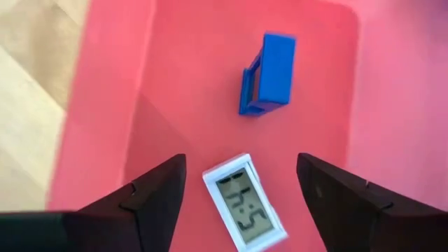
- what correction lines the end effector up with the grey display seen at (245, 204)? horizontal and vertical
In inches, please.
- right by 0.2 inches, then down by 1.9 inches
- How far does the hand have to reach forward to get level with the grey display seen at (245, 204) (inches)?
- 1.1 inches
